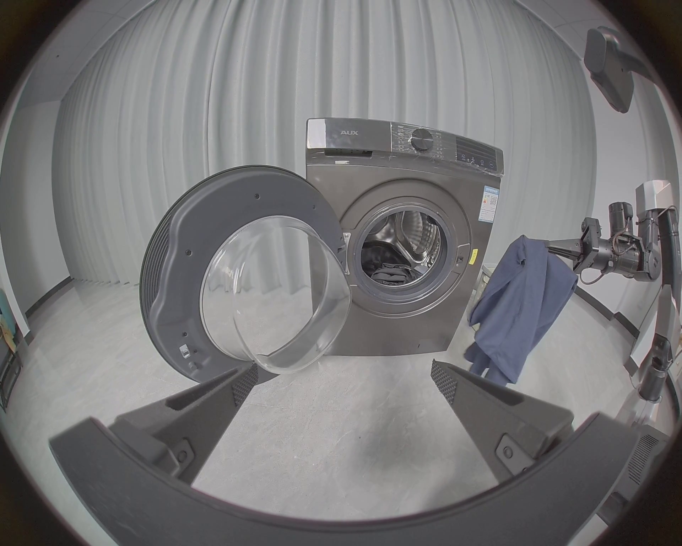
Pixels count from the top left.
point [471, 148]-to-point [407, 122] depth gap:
41 centimetres.
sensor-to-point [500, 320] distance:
28 centimetres.
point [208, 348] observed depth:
25 centimetres.
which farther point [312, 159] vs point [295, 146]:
Point [295, 146].
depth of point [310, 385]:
63 centimetres.
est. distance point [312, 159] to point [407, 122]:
79 centimetres.
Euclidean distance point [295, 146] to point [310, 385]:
112 centimetres.
